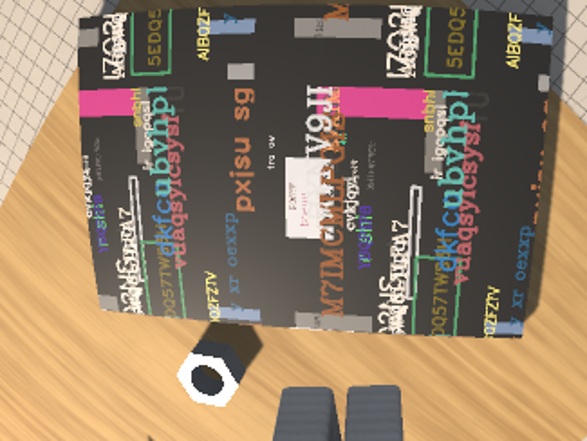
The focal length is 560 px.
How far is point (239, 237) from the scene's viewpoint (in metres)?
0.224

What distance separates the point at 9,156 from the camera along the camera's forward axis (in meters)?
0.251

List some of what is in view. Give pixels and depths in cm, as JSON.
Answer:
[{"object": "book", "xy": [316, 165], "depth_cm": 20.9}, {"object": "nut", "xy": [206, 384], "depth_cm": 25.3}]

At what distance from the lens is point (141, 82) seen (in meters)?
0.215

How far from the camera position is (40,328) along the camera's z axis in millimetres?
275

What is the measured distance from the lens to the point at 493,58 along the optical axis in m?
0.184

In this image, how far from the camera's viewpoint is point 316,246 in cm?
21.8

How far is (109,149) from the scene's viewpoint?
226mm
